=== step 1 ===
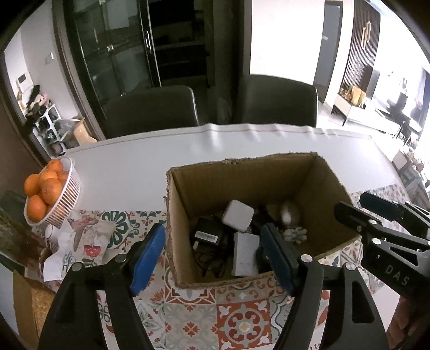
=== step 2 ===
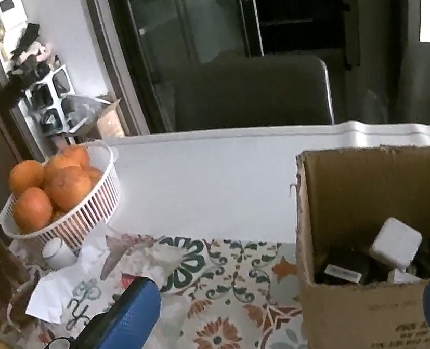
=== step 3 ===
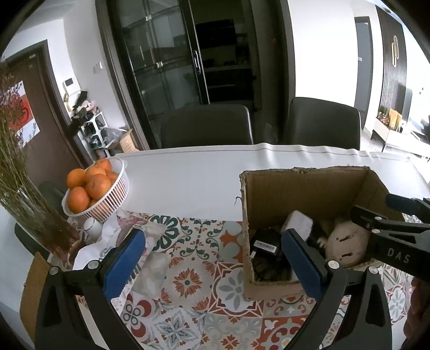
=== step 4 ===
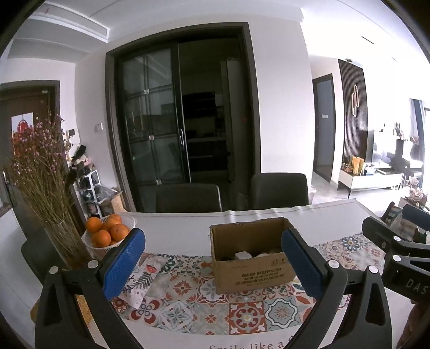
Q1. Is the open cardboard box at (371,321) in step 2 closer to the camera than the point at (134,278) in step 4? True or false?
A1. True

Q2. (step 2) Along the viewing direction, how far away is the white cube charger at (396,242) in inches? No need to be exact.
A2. 11 inches

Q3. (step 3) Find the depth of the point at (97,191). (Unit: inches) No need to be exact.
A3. 13 inches

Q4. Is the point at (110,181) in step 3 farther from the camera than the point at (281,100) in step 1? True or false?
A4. False

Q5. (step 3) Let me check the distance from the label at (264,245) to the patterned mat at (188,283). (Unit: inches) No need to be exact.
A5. 6 inches

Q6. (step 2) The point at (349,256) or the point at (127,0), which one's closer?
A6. The point at (349,256)

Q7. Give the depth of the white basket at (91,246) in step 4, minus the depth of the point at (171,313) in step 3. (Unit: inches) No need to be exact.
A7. 11 inches

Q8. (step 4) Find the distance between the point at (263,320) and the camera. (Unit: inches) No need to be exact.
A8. 12 inches

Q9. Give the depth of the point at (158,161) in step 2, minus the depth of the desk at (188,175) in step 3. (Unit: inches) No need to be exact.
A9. 7 inches

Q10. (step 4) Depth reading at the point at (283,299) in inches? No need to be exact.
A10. 13 inches

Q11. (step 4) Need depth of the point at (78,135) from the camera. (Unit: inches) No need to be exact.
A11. 60 inches

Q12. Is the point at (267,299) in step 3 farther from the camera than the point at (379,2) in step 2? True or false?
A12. False

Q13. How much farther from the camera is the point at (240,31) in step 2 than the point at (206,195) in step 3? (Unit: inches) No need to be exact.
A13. 41 inches

